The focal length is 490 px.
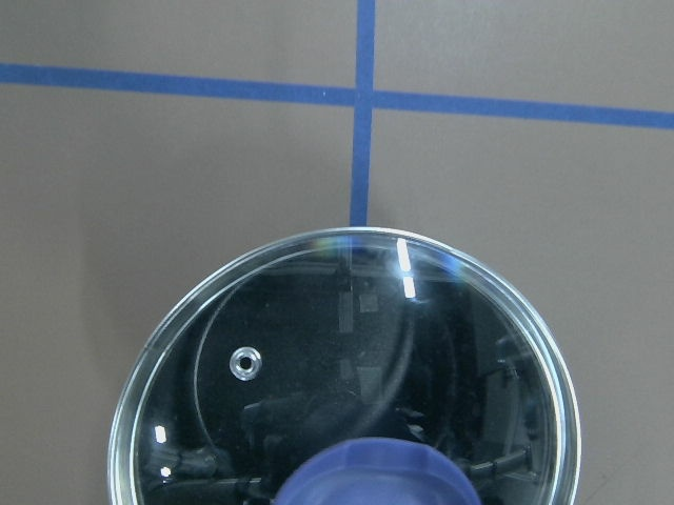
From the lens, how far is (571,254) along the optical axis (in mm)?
292

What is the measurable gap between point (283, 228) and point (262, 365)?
0.075 meters

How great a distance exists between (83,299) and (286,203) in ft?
0.394

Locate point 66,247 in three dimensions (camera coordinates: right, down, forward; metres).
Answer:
(-0.143, -0.004, 0.259)

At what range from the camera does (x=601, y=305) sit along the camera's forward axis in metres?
0.296

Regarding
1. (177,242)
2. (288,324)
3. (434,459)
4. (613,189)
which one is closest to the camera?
(434,459)

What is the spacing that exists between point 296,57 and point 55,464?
258 millimetres

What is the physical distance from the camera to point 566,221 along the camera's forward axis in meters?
0.290

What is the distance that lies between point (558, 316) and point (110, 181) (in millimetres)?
267

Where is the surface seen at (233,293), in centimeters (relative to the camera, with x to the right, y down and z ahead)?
(-5.1, 1.9, 24.0)

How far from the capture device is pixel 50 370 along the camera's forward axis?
0.860ft

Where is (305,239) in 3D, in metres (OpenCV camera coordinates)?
(-0.014, -0.007, 0.220)

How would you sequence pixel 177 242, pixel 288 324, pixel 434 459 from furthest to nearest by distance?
pixel 177 242 > pixel 288 324 > pixel 434 459

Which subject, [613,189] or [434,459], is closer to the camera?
[434,459]

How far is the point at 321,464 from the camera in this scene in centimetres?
16.0

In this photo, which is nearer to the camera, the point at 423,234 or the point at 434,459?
the point at 434,459

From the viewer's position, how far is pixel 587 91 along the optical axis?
28.5cm

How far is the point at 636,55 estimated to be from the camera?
287 mm

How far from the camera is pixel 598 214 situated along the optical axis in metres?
0.292

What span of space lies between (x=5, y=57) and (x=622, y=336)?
1.247 feet

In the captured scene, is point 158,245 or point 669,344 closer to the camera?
point 158,245

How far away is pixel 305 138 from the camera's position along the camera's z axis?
269 millimetres

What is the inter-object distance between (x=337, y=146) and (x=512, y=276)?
0.127 m
